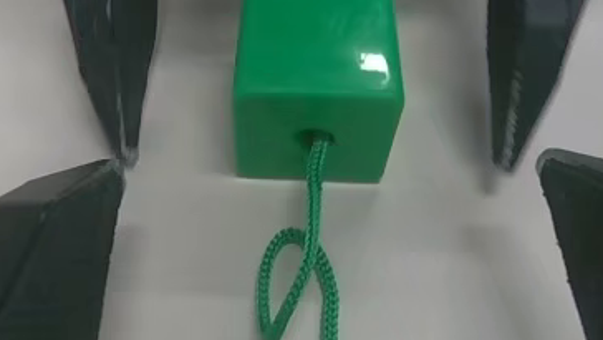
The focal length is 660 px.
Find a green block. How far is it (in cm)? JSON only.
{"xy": [318, 68], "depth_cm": 11.0}
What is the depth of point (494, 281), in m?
0.116
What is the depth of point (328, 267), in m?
0.117
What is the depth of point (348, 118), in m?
0.112
